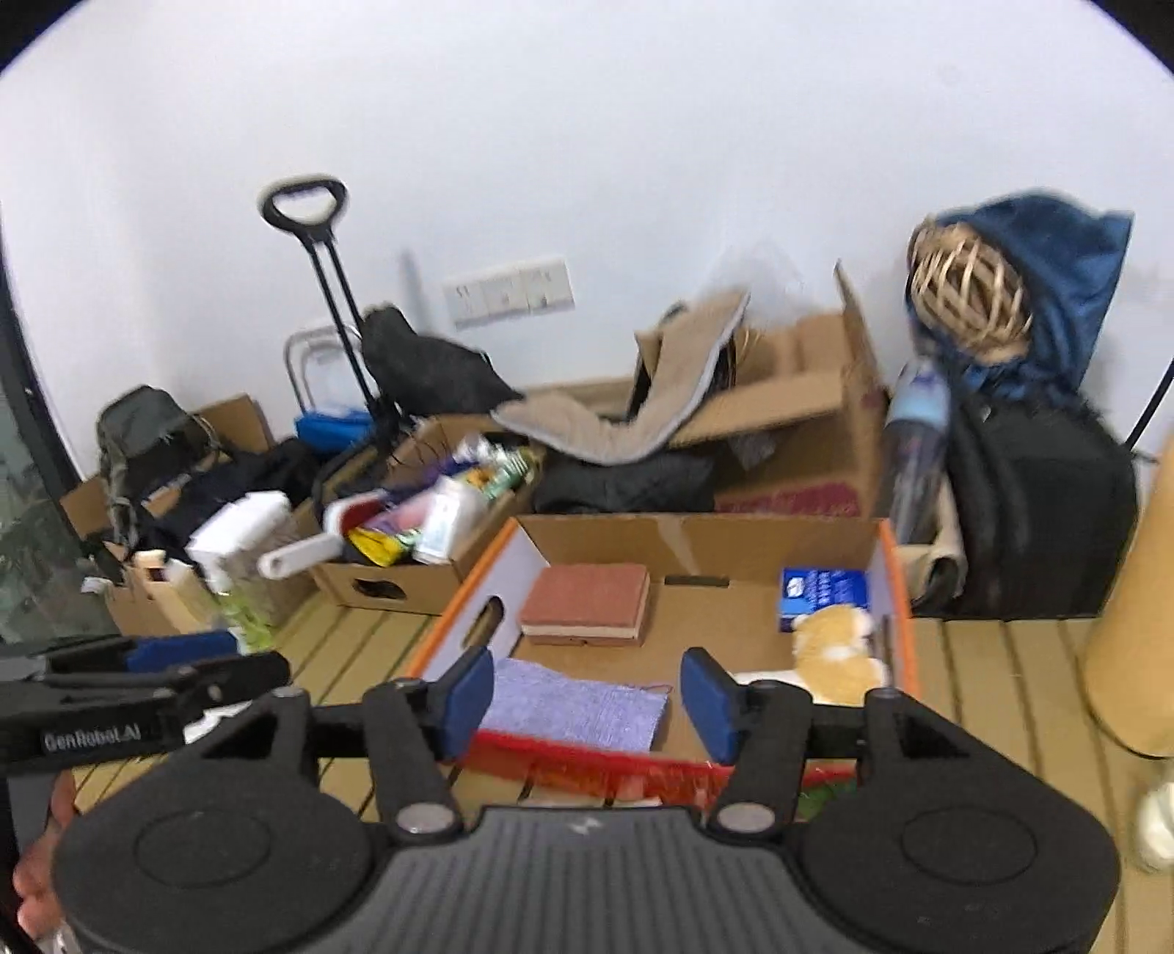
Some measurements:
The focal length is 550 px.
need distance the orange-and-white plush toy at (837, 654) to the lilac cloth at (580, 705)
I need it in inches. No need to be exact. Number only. 7
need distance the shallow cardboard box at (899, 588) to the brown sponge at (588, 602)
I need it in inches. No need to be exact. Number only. 10
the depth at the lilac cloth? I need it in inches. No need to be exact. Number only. 15
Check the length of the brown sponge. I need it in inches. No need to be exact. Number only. 4
